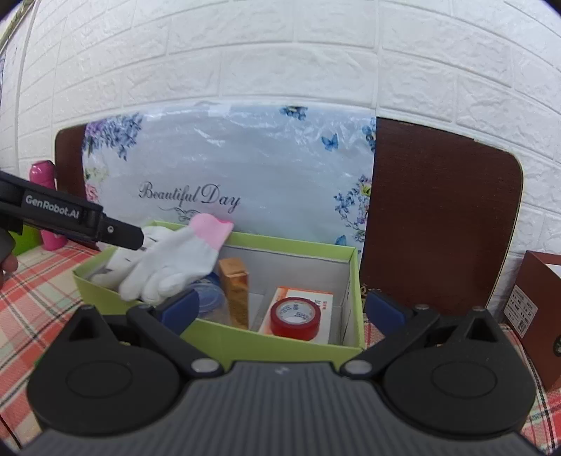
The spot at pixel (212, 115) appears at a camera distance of 11.6 inches.
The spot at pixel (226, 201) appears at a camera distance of 12.7 inches.
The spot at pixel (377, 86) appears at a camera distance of 10.2 inches.
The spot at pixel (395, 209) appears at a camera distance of 10.9 inches.
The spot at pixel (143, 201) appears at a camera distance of 14.2 inches.
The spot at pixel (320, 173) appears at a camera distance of 11.3 inches.
